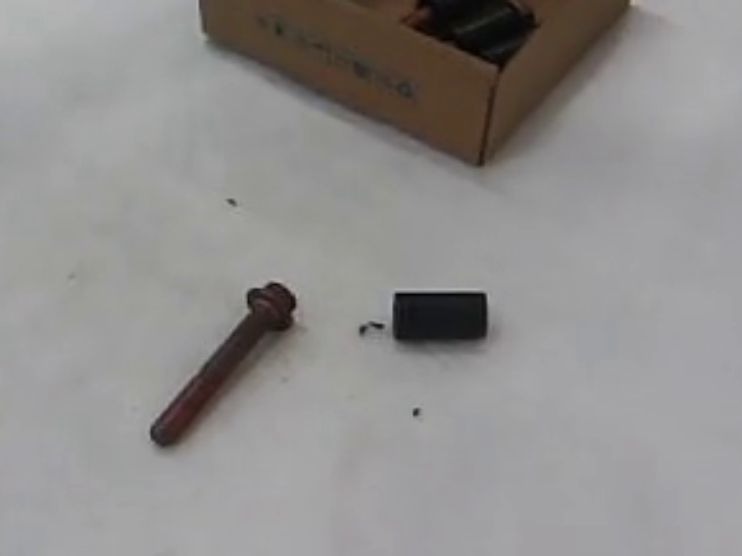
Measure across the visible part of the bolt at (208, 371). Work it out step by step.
Real size ≈ 7.4 cm
Edge pixels: (152, 429), (289, 289)
Size in the image = √((289 - 152)² + (429 - 289)²) = 196 px
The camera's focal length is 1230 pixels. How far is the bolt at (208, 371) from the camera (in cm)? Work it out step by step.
Depth = focal length × real size / size in the image = 1230 × 7.4 / 196 = 46.4 cm
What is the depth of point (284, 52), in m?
0.56
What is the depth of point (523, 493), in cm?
43.1
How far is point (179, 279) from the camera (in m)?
0.49
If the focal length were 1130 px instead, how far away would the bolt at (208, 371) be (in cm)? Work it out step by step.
Depth = focal length × real size / size in the image = 1130 × 7.4 / 196 = 42.7 cm
